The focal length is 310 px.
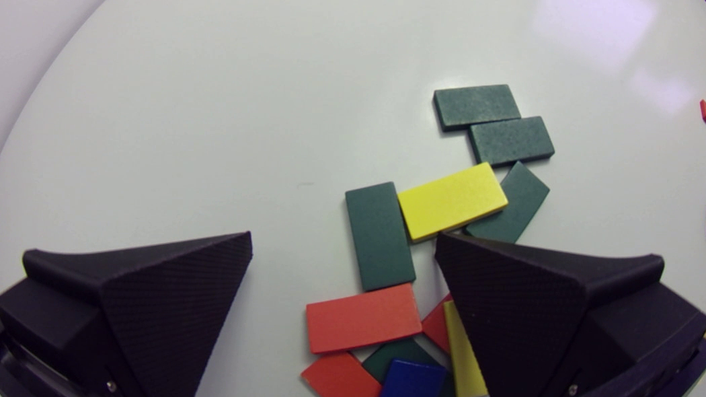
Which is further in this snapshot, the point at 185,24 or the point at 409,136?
the point at 185,24

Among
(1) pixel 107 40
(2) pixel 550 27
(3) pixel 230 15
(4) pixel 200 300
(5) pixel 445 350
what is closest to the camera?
(4) pixel 200 300

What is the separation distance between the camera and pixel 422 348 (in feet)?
0.351

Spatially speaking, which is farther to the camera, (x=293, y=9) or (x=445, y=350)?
(x=293, y=9)

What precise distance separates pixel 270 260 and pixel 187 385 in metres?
0.070

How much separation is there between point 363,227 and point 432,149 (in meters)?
0.048

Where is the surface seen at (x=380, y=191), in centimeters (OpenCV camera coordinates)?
(1.2, -0.3, 12.6)

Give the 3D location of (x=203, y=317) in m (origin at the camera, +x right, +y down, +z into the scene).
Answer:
(-0.042, 0.036, 0.076)

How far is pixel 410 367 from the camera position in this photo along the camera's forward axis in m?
0.098

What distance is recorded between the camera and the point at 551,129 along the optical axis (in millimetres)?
132

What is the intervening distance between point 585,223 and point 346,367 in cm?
12.5

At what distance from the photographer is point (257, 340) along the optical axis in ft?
0.385

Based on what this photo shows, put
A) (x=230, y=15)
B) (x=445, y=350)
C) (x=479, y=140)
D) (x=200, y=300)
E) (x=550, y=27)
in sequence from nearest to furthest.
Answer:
(x=200, y=300)
(x=445, y=350)
(x=479, y=140)
(x=550, y=27)
(x=230, y=15)

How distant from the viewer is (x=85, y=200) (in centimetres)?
14.8

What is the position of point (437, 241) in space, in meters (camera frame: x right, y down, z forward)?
(0.033, 0.017, 0.116)

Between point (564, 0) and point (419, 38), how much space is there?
5.74 inches

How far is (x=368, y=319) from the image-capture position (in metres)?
0.109

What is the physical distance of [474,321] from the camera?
0.273 feet

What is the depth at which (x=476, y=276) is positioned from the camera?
0.083 m

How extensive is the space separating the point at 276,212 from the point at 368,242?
0.044 meters

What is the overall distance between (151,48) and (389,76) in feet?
0.632

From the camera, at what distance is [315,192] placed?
135mm

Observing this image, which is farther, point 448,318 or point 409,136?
point 409,136
